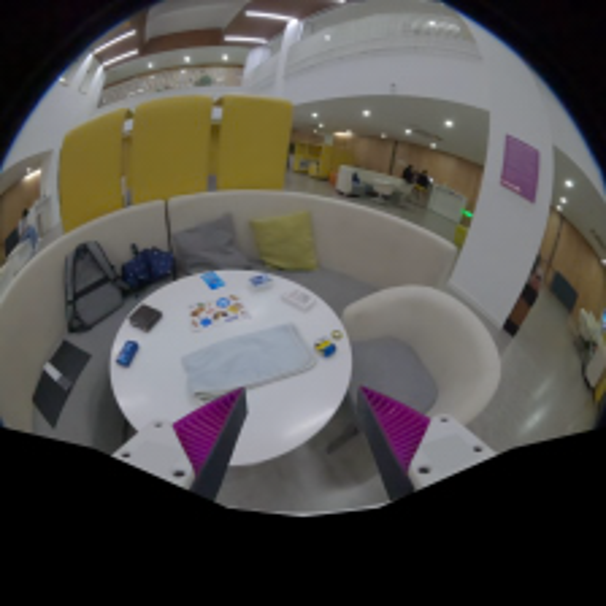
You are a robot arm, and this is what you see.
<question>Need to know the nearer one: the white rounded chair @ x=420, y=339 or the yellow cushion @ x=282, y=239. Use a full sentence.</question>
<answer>Of the yellow cushion @ x=282, y=239 and the white rounded chair @ x=420, y=339, the one nearer the lens is the white rounded chair.</answer>
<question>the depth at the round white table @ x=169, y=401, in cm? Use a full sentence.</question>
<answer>From the lens, the round white table @ x=169, y=401 is about 50.7 centimeters away.</answer>
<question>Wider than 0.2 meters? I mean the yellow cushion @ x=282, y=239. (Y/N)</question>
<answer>Y</answer>
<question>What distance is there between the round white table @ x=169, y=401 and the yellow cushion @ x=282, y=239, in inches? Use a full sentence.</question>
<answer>The estimated distance from the yellow cushion @ x=282, y=239 to the round white table @ x=169, y=401 is 48.3 inches.</answer>
